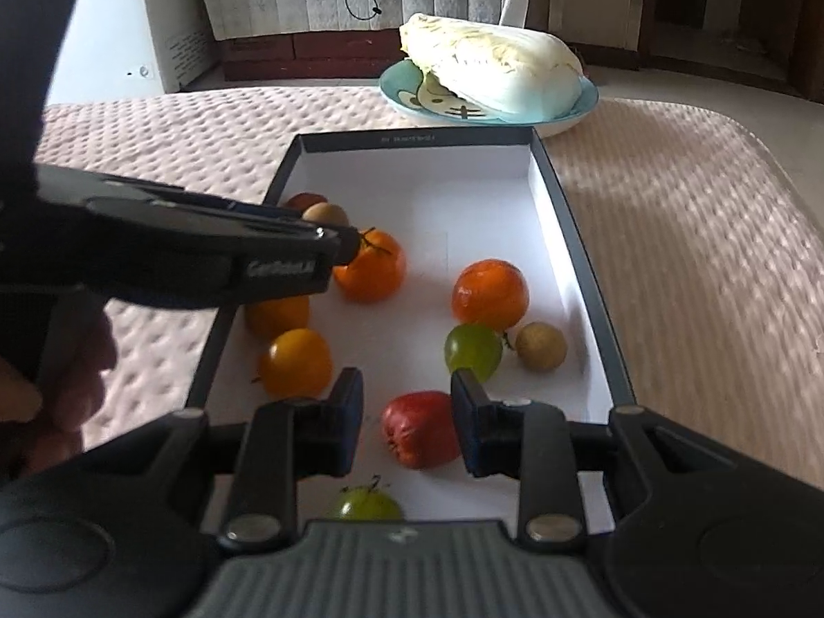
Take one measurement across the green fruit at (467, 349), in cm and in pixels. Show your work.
True size ≈ 2.6 cm
Opposite edges: (444, 343), (501, 359)
Apparent size = √((501 − 444)² + (359 − 343)²) = 59 px
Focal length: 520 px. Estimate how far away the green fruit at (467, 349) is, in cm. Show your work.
Distance = focal length × true size ÷ apparent size = 520 × 2.6 ÷ 59 = 22.9 cm
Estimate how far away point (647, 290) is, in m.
0.282
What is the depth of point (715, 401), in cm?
21.6
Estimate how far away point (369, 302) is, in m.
0.278
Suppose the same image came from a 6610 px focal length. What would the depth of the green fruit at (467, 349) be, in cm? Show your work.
Distance = focal length × true size ÷ apparent size = 6610 × 2.6 ÷ 59 = 291.3 cm
